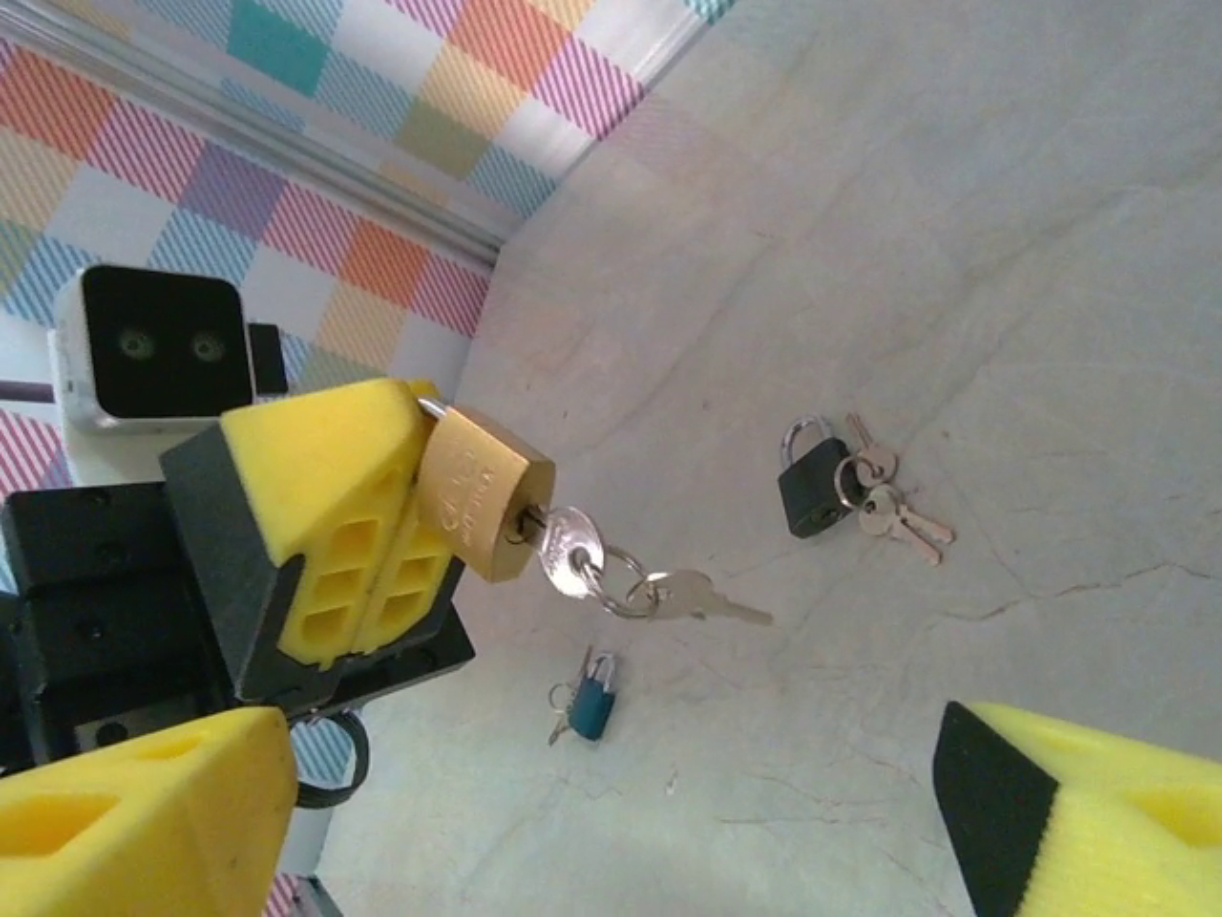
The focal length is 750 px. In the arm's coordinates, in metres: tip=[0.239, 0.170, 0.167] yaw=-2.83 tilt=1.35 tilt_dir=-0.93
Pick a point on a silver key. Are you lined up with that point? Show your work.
Silver key: pixel (571, 549)
Where the gripper would land if lowered vertically: (1218, 898)
Error right in the image ~ -0.012 m
Error up in the image ~ 0.037 m
Image right, in the arm's axes = (cos(yaw), sin(yaw)) = (cos(-2.83), sin(-2.83)) = (-0.952, -0.307)
Image up, in the arm's axes = (-sin(yaw), cos(yaw)) = (0.307, -0.952)
Move = error right * image right + error up * image up = -0.012 * (-0.952, -0.307) + 0.037 * (0.307, -0.952) = (0.023, -0.032) m
Goal = tip + move = (0.239, 0.170) + (0.023, -0.032) = (0.262, 0.138) m
Length of the move = sqrt(0.023**2 + (-0.032)**2) = 0.039 m
Lined up (within 0.02 m)? 0.039 >= 0.02, so no
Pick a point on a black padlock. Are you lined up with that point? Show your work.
Black padlock: pixel (812, 493)
Where the gripper would land if lowered vertically: (1218, 898)
Error right in the image ~ -0.064 m
Error up in the image ~ 0.146 m
Image right, in the arm's axes = (cos(yaw), sin(yaw)) = (cos(-2.83), sin(-2.83)) = (-0.952, -0.307)
Image up, in the arm's axes = (-sin(yaw), cos(yaw)) = (0.307, -0.952)
Move = error right * image right + error up * image up = -0.064 * (-0.952, -0.307) + 0.146 * (0.307, -0.952) = (0.106, -0.119) m
Goal = tip + move = (0.239, 0.170) + (0.106, -0.119) = (0.345, 0.051) m
Length of the move = sqrt(0.106**2 + (-0.119)**2) = 0.159 m
Lined up (within 0.02 m)? 0.159 >= 0.02, so no
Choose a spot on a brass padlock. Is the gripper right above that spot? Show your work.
Brass padlock: pixel (482, 493)
Where the gripper would land if lowered vertically: (1218, 898)
Error right in the image ~ -0.019 m
Error up in the image ~ 0.047 m
Image right, in the arm's axes = (cos(yaw), sin(yaw)) = (cos(-2.83), sin(-2.83)) = (-0.952, -0.307)
Image up, in the arm's axes = (-sin(yaw), cos(yaw)) = (0.307, -0.952)
Move = error right * image right + error up * image up = -0.019 * (-0.952, -0.307) + 0.047 * (0.307, -0.952) = (0.033, -0.039) m
Goal = tip + move = (0.239, 0.170) + (0.033, -0.039) = (0.272, 0.131) m
Length of the move = sqrt(0.033**2 + (-0.039)**2) = 0.051 m
Lined up (within 0.02 m)? 0.051 >= 0.02, so no
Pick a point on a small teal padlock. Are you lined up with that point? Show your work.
Small teal padlock: pixel (594, 703)
Where the gripper would land if lowered vertically: (1218, 898)
Error right in the image ~ -0.225 m
Error up in the image ~ 0.121 m
Image right, in the arm's axes = (cos(yaw), sin(yaw)) = (cos(-2.83), sin(-2.83)) = (-0.952, -0.307)
Image up, in the arm's axes = (-sin(yaw), cos(yaw)) = (0.307, -0.952)
Move = error right * image right + error up * image up = -0.225 * (-0.952, -0.307) + 0.121 * (0.307, -0.952) = (0.251, -0.046) m
Goal = tip + move = (0.239, 0.170) + (0.251, -0.046) = (0.490, 0.124) m
Length of the move = sqrt(0.251**2 + (-0.046)**2) = 0.255 m
Lined up (within 0.02 m)? 0.255 >= 0.02, so no
